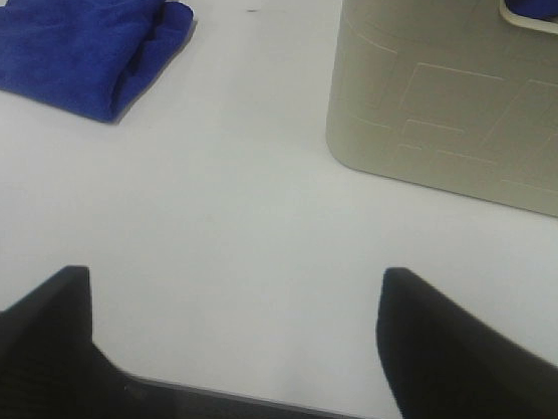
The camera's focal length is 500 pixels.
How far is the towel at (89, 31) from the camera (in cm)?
45.9
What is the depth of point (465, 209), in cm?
37.0
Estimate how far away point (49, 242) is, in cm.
35.3
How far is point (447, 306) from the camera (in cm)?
9.8
